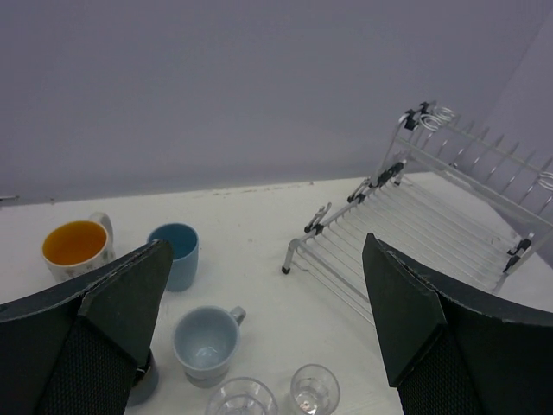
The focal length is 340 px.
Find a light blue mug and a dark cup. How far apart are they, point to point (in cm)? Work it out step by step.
Light blue mug: at (206, 343), depth ≈ 47.3 cm
Dark cup: at (143, 385), depth ≈ 41.3 cm
Difference across the image ≈ 7.1 cm
Depth difference = 47.3 − 41.3 = 6.0 cm
Straight-line distance = √(difference across the image² + depth difference²) = √(7.1² + 6.0²) = 9.3 cm
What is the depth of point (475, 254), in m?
0.730
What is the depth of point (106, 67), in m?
0.570
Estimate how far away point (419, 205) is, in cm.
82.4
